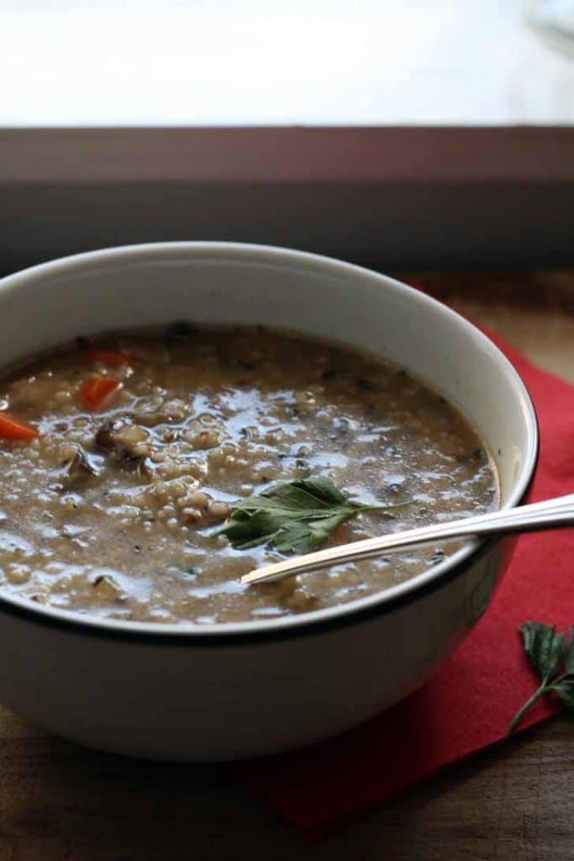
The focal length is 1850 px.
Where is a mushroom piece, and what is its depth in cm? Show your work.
Pixel: (127, 444)
Edges: (103, 424), (151, 468)
Apparent span = sqrt((151 - 103)**2 + (468 - 424)**2) = 65 px
Real span ~ 1.7 cm
Distance = focal length * real span / apparent span = 1850 * 1.7 / 65 = 48.4 cm
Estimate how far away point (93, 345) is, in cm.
52.0
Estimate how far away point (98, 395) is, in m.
0.50
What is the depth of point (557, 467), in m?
0.53
